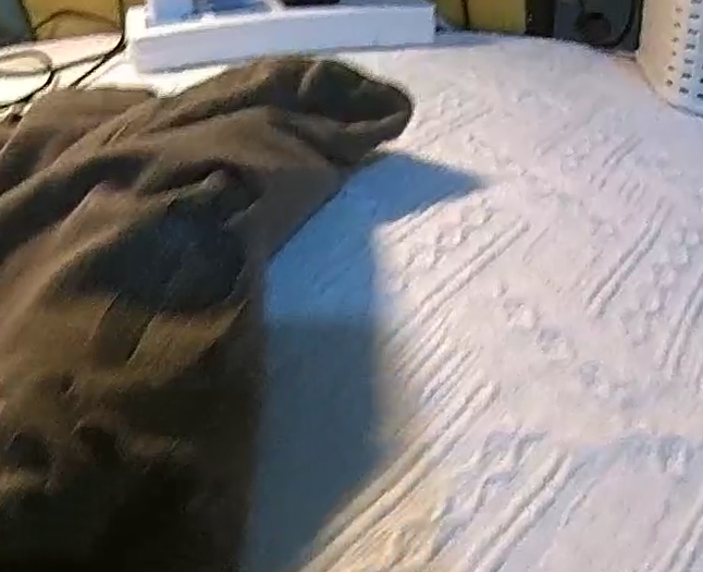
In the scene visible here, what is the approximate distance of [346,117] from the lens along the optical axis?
10.18 inches

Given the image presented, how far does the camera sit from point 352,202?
10.17 inches

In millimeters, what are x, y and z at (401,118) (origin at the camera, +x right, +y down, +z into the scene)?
(22, -68, 266)

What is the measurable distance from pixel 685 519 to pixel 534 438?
0.047 meters

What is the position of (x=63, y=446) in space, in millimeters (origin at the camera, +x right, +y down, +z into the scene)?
(-57, 31, 122)

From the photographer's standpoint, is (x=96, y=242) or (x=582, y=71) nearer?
(x=96, y=242)

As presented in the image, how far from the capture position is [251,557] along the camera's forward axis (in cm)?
14.3

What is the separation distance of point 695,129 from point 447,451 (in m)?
0.278

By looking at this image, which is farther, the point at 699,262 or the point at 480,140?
the point at 480,140

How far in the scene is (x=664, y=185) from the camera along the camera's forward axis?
0.936 ft

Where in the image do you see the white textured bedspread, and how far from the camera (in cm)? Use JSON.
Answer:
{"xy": [595, 418], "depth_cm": 17.9}

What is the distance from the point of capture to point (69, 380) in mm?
131

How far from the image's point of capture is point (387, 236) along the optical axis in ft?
0.789

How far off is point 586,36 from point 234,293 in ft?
1.251

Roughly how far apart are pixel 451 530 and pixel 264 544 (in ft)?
0.146

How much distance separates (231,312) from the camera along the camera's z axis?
0.518 ft

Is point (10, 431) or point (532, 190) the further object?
point (532, 190)

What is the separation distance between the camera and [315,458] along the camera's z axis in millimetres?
166
